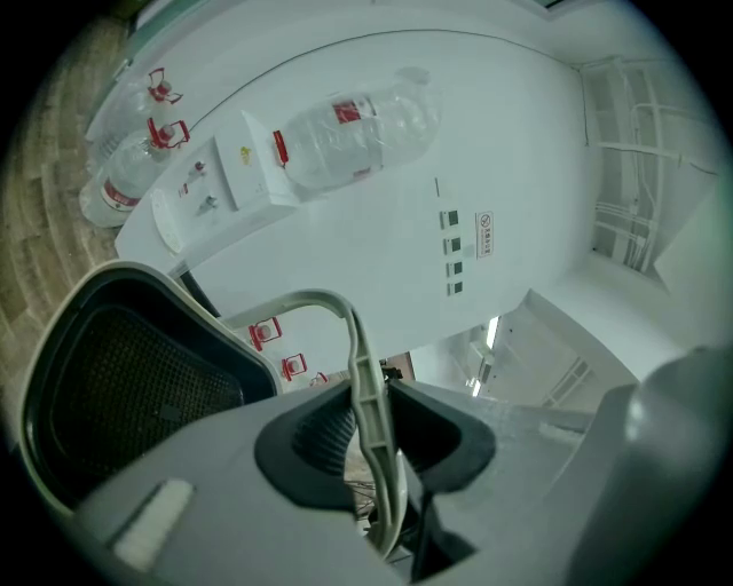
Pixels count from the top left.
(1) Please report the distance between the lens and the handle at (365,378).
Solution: 3.9 in
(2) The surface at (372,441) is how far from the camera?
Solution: 3.0 in
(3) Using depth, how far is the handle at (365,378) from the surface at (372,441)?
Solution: 1.4 in
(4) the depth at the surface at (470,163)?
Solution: 22.7 in
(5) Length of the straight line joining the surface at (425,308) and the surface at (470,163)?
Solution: 29.2 in
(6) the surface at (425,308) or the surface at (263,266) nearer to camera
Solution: the surface at (263,266)
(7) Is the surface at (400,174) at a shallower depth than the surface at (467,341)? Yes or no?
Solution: yes
